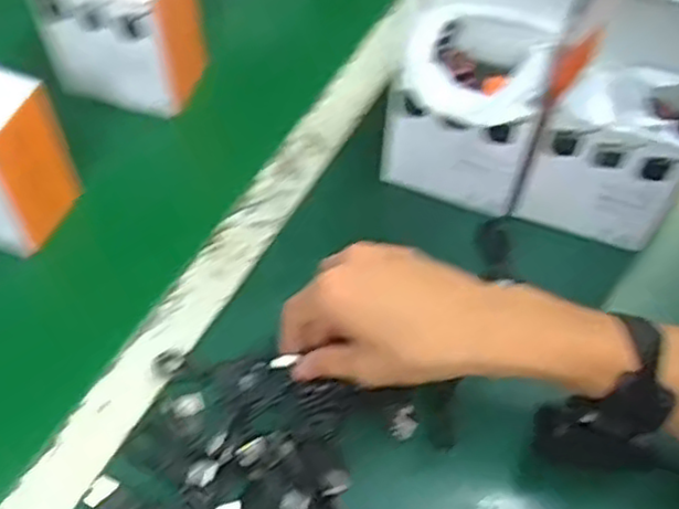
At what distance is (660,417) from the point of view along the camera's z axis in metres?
0.421

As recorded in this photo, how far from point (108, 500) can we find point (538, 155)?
36.1cm

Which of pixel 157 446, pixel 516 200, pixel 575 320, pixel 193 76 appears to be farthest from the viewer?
pixel 193 76

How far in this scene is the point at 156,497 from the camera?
0.453m

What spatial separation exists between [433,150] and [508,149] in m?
0.053

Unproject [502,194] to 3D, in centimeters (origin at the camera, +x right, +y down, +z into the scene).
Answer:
(12.1, -4.3, 58.2)

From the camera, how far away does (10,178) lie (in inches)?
20.69

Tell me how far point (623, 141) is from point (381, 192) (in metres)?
0.183

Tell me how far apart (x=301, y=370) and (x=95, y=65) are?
29.9 cm

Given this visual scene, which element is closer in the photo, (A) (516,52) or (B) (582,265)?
(A) (516,52)

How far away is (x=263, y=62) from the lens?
857mm

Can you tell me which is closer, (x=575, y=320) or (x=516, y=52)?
(x=575, y=320)

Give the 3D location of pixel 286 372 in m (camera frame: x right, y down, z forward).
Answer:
(-0.034, 0.077, 0.500)

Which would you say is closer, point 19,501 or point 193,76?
point 19,501

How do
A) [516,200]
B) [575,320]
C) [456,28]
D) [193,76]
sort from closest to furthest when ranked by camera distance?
[575,320], [456,28], [516,200], [193,76]

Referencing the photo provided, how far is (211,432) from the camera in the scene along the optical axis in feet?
1.582

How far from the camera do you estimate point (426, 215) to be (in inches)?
23.94

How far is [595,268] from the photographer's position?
0.610 meters

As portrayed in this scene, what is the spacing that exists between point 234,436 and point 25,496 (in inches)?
5.04

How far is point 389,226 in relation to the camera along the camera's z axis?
2.038ft

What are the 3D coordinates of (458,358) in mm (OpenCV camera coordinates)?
(66, 57, 424)

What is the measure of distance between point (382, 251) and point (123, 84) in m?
0.291

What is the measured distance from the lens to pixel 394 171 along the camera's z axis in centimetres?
59.0
